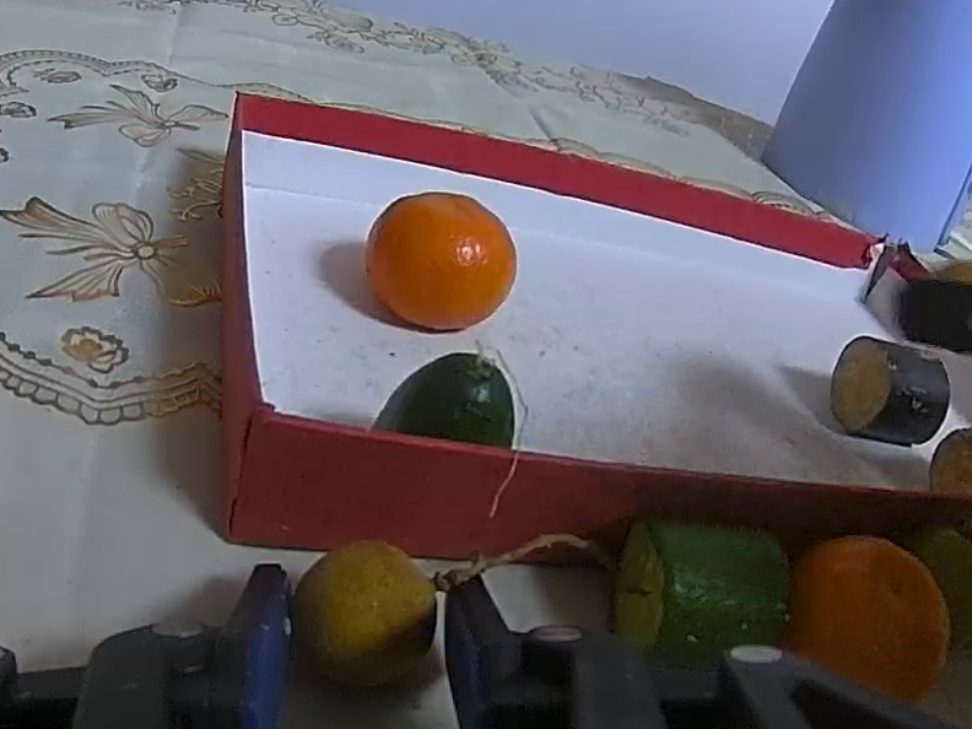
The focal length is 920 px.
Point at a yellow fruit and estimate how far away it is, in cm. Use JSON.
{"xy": [365, 611], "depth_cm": 14.0}
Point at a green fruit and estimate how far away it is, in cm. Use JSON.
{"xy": [452, 401], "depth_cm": 18.2}
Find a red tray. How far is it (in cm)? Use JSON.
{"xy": [399, 487], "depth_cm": 17.3}
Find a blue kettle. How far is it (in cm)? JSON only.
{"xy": [913, 82], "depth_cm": 50.4}
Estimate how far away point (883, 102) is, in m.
0.517
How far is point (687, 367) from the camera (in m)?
0.296
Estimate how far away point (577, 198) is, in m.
0.353
